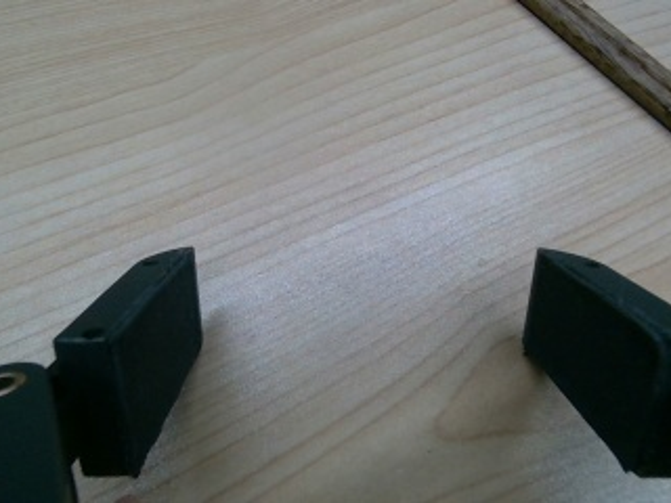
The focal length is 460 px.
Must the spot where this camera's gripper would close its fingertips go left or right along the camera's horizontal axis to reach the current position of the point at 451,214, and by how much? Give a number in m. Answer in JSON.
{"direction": "right", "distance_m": 0.025}

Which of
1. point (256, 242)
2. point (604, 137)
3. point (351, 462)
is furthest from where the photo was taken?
point (604, 137)

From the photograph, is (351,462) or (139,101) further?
(139,101)

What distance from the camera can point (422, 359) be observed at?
0.102m

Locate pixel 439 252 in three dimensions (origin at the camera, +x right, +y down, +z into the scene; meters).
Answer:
(0.026, 0.000, 0.115)

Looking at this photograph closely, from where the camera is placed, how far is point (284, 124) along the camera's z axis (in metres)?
0.135

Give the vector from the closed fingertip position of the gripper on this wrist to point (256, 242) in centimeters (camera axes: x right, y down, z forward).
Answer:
(-2.5, -1.0, 0.1)

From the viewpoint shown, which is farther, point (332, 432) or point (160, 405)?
point (332, 432)

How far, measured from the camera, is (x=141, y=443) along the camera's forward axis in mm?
66

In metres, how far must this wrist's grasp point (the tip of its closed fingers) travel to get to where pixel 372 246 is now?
0.010

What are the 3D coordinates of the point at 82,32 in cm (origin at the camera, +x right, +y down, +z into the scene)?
(-8.7, -7.6, 15.3)

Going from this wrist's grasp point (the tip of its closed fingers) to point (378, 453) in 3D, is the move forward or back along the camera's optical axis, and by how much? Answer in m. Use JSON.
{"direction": "back", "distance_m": 0.022}

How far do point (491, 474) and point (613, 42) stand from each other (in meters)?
0.141

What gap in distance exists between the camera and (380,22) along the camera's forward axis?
0.524 ft

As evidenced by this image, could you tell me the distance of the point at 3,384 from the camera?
0.193ft

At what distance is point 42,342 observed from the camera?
100mm

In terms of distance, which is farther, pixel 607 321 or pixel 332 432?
pixel 332 432

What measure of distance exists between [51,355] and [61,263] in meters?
0.024

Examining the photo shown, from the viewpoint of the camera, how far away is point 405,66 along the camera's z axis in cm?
14.9

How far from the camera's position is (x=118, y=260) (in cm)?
11.1

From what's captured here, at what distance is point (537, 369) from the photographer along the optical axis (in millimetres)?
102

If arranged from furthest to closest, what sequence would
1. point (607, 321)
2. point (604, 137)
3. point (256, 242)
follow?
1. point (604, 137)
2. point (256, 242)
3. point (607, 321)

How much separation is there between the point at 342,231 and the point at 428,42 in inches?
3.20

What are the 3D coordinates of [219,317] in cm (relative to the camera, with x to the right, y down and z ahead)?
(-2.7, 1.5, 10.5)

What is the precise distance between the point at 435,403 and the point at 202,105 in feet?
0.349

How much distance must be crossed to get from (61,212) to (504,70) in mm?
140

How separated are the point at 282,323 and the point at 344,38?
0.104m
